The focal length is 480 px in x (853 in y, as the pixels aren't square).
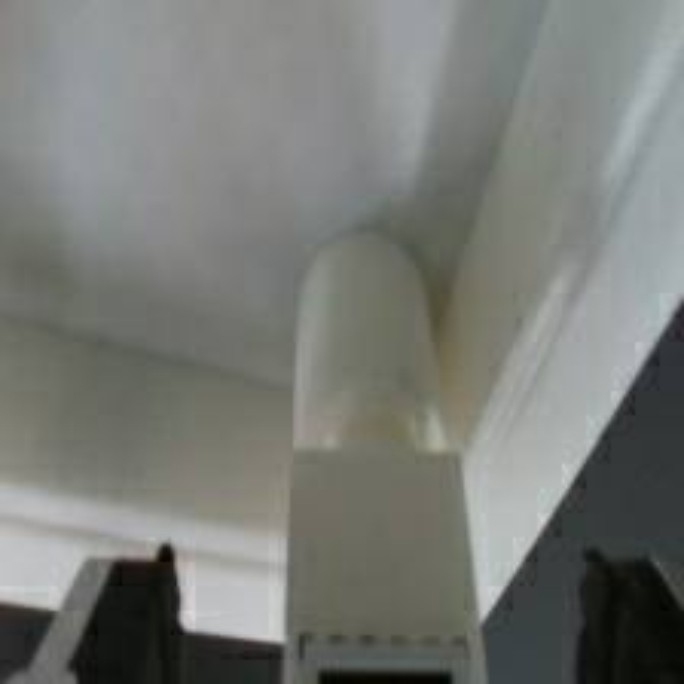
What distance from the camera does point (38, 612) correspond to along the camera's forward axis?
179mm

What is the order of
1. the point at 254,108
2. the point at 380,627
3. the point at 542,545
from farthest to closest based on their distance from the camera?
the point at 542,545, the point at 254,108, the point at 380,627

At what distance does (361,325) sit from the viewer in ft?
0.327

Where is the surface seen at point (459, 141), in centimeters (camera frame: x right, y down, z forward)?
(2.4, -2.3, 10.3)

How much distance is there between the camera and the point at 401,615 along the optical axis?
7.7 cm

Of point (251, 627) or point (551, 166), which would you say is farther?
point (251, 627)

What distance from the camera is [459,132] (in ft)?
0.336

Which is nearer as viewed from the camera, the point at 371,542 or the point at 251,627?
the point at 371,542

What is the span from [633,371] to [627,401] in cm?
5.8

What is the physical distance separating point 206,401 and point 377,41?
0.217 feet

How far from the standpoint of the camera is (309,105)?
9.8 cm

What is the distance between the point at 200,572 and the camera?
119mm

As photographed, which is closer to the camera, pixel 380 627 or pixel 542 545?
pixel 380 627

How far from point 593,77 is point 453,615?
0.054 m

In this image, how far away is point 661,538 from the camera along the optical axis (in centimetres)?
18.0

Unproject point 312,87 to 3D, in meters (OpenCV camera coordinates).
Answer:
(-0.007, -0.028, 0.097)

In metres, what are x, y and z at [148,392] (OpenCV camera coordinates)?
(-0.049, 0.008, 0.120)

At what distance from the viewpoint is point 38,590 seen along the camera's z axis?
0.117 metres

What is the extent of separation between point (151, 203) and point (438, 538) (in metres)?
0.073

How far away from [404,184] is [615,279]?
0.140 feet

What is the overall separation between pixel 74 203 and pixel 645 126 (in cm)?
10.9

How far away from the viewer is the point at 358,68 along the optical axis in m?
0.096

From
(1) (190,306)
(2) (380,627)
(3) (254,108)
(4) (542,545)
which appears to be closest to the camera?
(2) (380,627)
